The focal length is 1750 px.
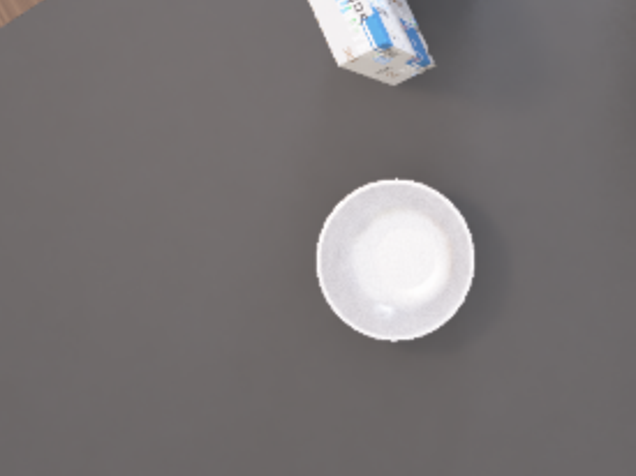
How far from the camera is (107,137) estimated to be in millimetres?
1577

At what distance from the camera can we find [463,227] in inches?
57.07

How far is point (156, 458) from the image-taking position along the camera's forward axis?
5.143ft

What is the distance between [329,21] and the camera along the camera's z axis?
1.325m

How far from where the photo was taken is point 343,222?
4.907 ft

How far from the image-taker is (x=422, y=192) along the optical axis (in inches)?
58.06

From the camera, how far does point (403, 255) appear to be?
1.506 m
